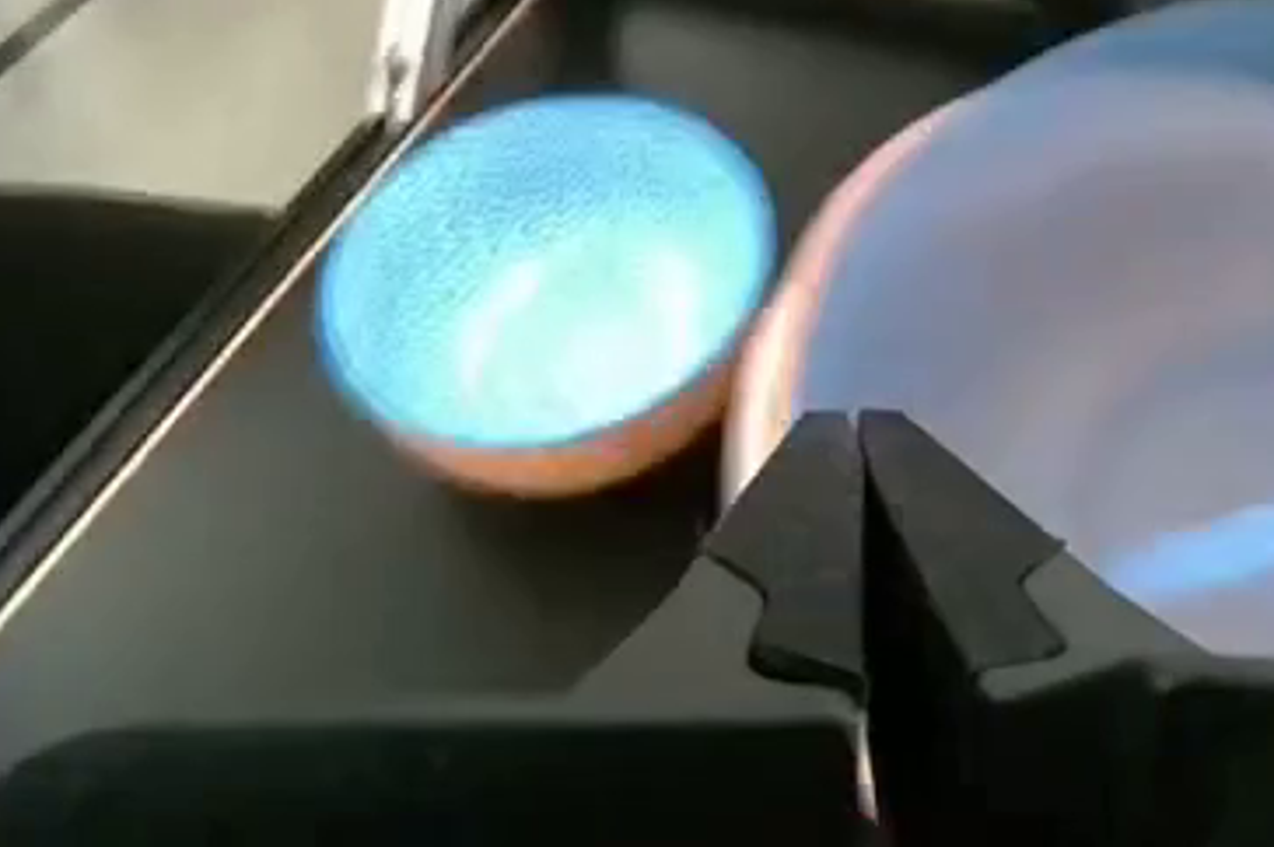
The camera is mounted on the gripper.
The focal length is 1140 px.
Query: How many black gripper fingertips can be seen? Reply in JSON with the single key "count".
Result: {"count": 2}
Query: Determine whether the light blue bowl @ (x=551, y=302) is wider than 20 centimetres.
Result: Nope
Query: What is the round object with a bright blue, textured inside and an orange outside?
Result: a bowl
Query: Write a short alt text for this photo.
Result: Black gripper near a blue and orange bowl
